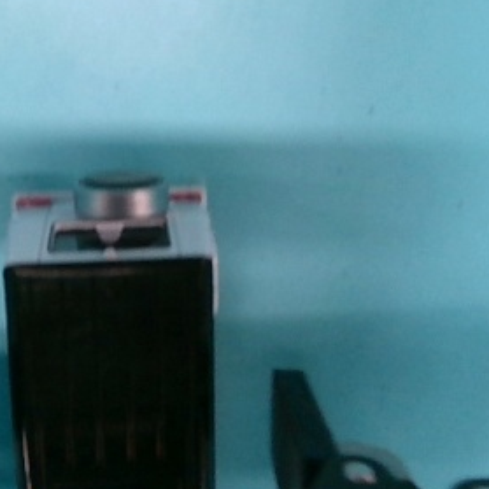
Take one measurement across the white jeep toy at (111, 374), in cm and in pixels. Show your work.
True span ~ 4.3 cm
Opposite edges: (9, 374), (212, 374)
Apparent span = 212 - 9 = 203 px
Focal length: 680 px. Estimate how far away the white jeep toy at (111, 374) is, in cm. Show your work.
Distance from the camera = focal length * true span / apparent span = 680 * 4.3 / 203 = 14.4 cm
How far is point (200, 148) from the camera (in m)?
0.188
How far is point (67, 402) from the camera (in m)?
0.142
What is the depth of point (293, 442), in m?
0.122
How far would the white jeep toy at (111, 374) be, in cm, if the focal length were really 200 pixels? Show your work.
Distance from the camera = focal length * true span / apparent span = 200 * 4.3 / 203 = 4.2 cm
